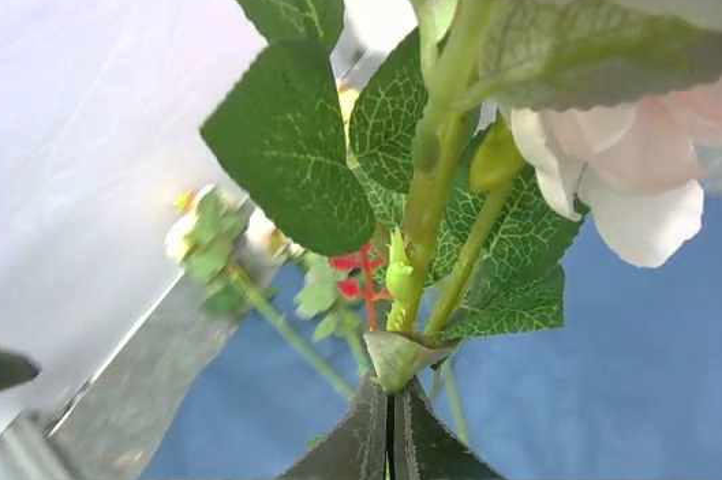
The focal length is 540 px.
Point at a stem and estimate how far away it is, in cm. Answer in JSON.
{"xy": [498, 194], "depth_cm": 10.7}
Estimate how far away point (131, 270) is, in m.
0.748
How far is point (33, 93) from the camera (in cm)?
58.0
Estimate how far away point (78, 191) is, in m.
0.654
